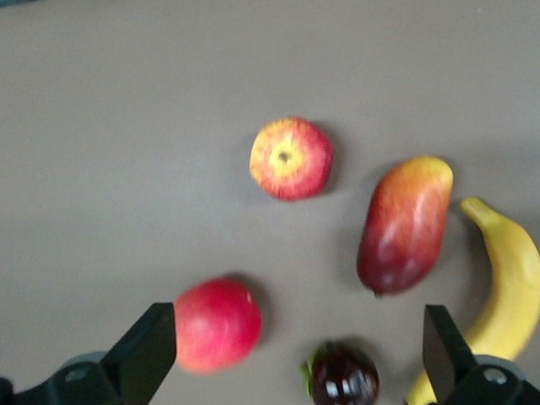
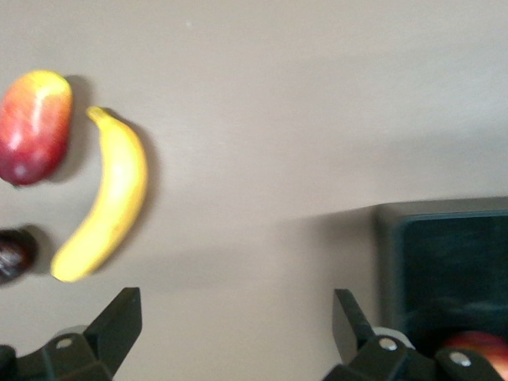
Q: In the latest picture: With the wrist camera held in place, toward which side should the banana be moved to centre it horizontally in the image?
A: right
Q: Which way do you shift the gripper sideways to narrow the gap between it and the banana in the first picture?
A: right
